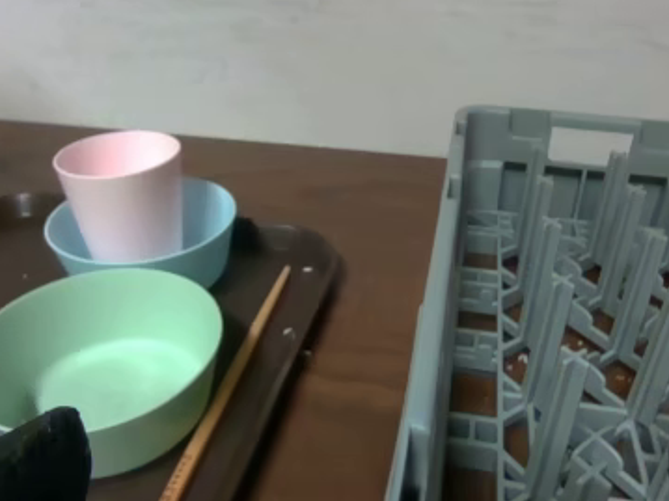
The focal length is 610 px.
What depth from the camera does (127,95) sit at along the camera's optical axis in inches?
25.68

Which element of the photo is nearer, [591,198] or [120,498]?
[120,498]

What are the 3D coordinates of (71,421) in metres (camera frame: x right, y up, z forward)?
(-0.040, -0.026, 0.095)

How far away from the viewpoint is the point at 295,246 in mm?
450

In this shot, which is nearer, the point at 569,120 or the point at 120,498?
the point at 120,498

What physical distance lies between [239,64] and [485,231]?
0.311m

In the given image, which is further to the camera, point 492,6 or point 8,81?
point 8,81

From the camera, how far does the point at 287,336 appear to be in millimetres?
368

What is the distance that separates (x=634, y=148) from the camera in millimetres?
415

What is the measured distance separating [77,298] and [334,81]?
0.346m

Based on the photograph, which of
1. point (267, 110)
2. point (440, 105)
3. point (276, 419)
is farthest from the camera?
point (267, 110)

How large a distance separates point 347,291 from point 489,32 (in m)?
0.285

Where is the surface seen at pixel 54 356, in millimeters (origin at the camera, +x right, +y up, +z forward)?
(-151, -57, 338)

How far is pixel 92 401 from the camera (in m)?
0.323

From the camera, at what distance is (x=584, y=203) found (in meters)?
0.436

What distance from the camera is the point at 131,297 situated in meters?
0.345

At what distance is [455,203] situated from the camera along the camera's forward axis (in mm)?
302

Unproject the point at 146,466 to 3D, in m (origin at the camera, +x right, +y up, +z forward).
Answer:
(-0.087, -0.100, 0.288)

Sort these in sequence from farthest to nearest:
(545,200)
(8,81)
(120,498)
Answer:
(8,81) > (545,200) > (120,498)

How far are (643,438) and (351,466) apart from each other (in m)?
0.142

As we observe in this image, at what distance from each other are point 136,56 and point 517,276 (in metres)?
0.449

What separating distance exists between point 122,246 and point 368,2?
32.1cm

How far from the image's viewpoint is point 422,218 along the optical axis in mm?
497
